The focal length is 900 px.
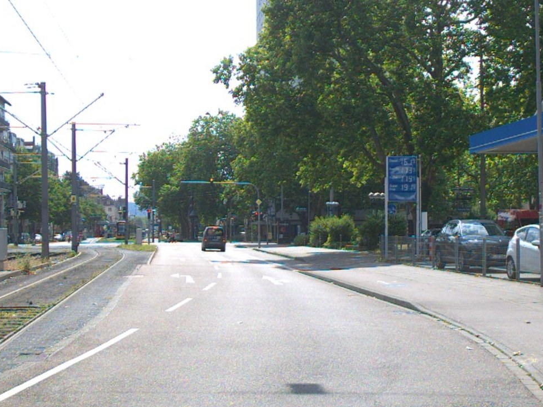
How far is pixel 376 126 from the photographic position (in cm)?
5817

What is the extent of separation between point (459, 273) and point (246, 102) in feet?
95.5

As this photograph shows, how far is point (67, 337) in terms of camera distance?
12729 mm

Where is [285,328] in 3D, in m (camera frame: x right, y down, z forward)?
(0.22, 1.88, 14.20)

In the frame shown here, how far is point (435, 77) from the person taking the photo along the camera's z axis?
55.0 m

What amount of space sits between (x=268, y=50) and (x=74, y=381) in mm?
52793

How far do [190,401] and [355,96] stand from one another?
43.9m

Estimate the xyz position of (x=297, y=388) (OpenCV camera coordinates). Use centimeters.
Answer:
(25, 175, 891)

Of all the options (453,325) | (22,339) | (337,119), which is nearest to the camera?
(22,339)

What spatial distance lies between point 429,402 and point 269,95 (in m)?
46.6

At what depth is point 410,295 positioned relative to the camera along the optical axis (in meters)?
20.2

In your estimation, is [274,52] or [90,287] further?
[274,52]

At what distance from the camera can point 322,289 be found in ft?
78.3

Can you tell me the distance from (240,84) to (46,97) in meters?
16.9

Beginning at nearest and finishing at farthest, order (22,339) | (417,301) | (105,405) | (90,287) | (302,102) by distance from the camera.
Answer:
(105,405), (22,339), (417,301), (90,287), (302,102)

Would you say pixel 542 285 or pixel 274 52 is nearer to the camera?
pixel 542 285

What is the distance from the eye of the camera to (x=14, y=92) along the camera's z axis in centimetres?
3940

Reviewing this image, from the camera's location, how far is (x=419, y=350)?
11.9 m

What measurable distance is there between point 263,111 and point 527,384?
45929 millimetres

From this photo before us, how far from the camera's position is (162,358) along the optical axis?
1082 cm

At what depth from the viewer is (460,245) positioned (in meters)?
28.0

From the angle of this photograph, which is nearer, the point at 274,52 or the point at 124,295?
the point at 124,295

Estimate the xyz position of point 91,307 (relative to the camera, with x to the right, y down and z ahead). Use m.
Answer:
(-3.49, 1.92, 17.43)
